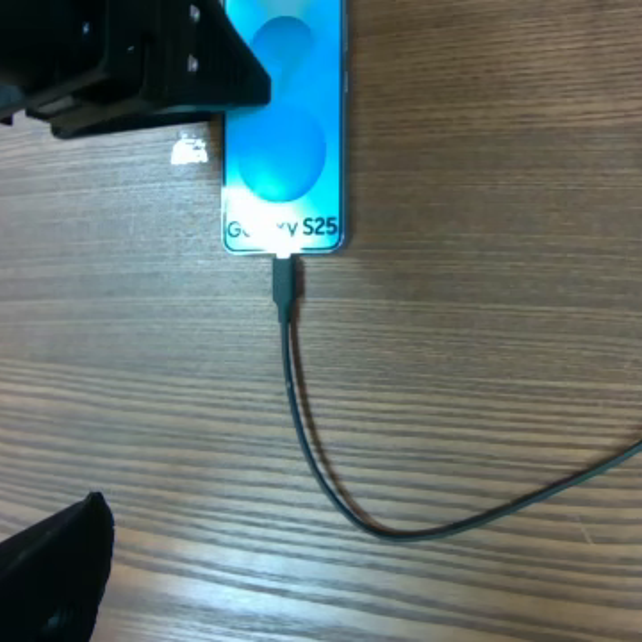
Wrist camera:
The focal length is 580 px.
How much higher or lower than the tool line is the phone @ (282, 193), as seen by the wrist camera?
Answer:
up 6 millimetres
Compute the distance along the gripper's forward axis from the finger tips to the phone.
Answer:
about 228 millimetres
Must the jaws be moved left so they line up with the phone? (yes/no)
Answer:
yes
